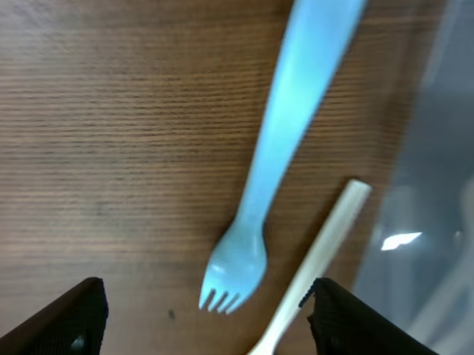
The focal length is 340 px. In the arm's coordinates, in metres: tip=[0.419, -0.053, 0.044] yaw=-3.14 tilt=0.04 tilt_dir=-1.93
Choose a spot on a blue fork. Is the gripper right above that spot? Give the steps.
Blue fork: pixel (327, 8)
Where the gripper would land: (208, 198)
Gap right in the picture ≈ 0.040 m
Gap up in the picture ≈ 0.076 m
Picture right, in the arm's axes = (cos(yaw), sin(yaw)) = (cos(-3.14), sin(-3.14)) = (-1.000, -0.002)
Picture up, in the arm's axes = (-sin(yaw), cos(yaw)) = (0.002, -1.000)
Move = gap right × picture right + gap up × picture up = 0.040 × (-1.000, -0.002) + 0.076 × (0.002, -1.000) = (-0.040, -0.076) m
Target = tip + move = (0.419, -0.053) + (-0.040, -0.076) = (0.379, -0.129) m
Length of the move = √((-0.040)² + (-0.076)²) = 0.086 m
Lined up (within 0.02 m)? 0.086 ≥ 0.02, so no
